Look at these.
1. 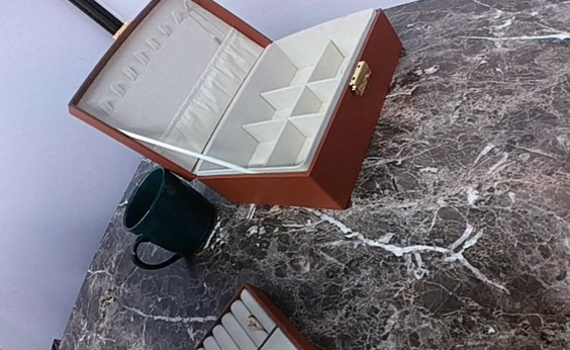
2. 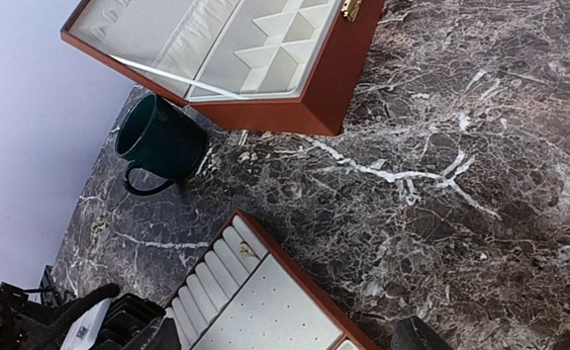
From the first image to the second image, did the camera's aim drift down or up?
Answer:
down
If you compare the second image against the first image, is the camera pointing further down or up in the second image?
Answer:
down
